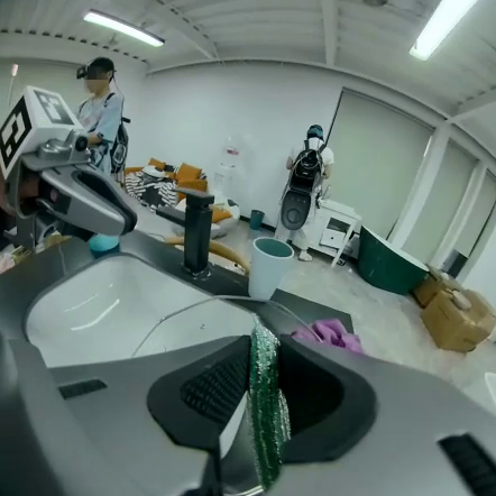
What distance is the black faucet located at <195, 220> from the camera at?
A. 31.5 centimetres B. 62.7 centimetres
A
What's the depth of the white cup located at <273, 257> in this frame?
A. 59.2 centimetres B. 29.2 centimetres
B
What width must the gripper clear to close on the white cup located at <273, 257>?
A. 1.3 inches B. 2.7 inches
B
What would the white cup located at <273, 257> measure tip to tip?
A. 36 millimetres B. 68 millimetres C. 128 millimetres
C
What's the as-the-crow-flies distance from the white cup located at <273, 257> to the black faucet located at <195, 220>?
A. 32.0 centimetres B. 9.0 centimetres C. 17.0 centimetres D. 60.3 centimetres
C
